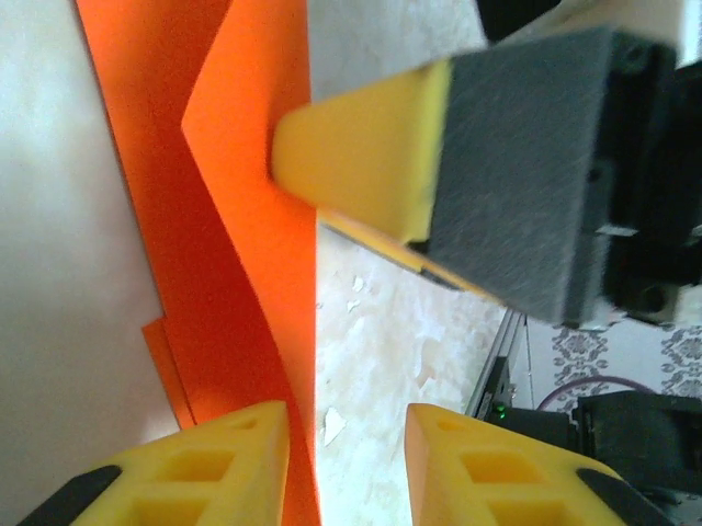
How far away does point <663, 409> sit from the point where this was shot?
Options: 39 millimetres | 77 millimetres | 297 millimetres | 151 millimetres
297 millimetres
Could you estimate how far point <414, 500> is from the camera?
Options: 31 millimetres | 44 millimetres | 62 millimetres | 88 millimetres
88 millimetres
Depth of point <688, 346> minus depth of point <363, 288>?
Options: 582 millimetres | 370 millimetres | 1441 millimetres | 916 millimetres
370 millimetres
